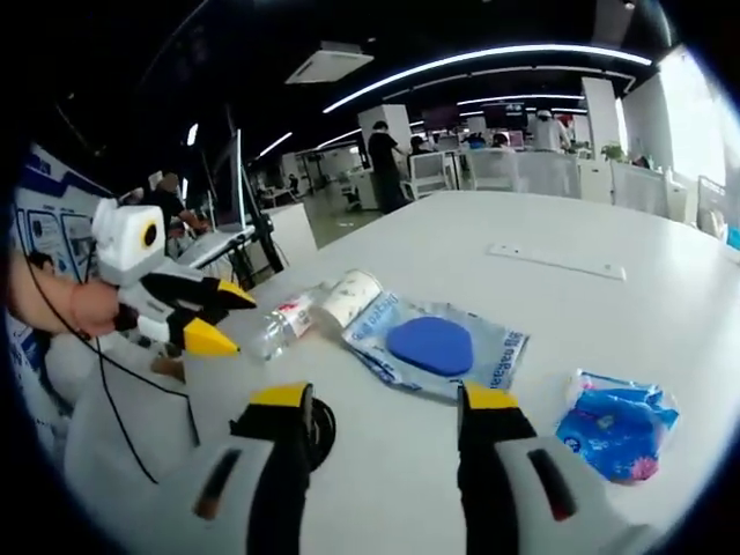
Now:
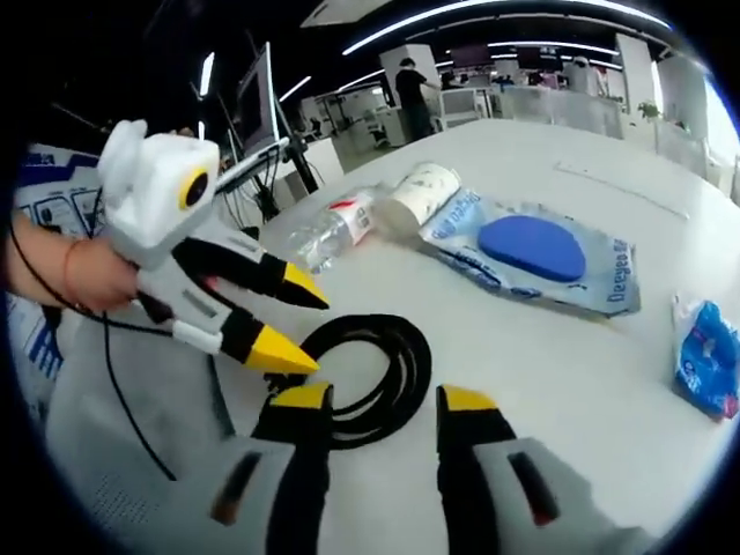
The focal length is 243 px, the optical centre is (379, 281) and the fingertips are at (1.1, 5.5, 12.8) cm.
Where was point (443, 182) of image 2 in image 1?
[365, 290]
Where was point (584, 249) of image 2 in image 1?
[476, 346]
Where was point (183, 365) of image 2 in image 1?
[170, 413]
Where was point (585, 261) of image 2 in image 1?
[473, 357]
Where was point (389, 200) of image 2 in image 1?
[321, 308]
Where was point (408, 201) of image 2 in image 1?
[334, 309]
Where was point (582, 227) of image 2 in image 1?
[483, 322]
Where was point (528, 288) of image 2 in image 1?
[412, 384]
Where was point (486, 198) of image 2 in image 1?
[402, 300]
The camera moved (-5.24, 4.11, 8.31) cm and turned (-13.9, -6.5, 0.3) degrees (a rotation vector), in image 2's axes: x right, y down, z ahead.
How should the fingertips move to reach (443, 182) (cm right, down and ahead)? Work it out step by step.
In image 1: (365, 290)
Lens distortion: too large to triangulate
Estimated depth ≈ 24.7 cm
Right of the camera ≈ 7.1 cm
Down from the camera ≈ -11.0 cm
Offset = (right, down, depth) - fingertips = (7.1, -11.0, 24.7) - (1.1, 5.5, 12.8) = (6.0, -16.5, 11.9) cm
Would the fingertips close on that exact spot? no
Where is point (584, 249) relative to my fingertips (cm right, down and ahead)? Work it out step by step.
In image 1: (476, 346)
Lens distortion: too large to triangulate
Estimated depth ≈ 16.4 cm
Right of the camera ≈ 19.0 cm
Down from the camera ≈ -3.0 cm
Offset = (right, down, depth) - fingertips = (19.0, -3.0, 16.4) - (1.1, 5.5, 12.8) = (17.9, -8.5, 3.6) cm
Would the fingertips close on that exact spot? no
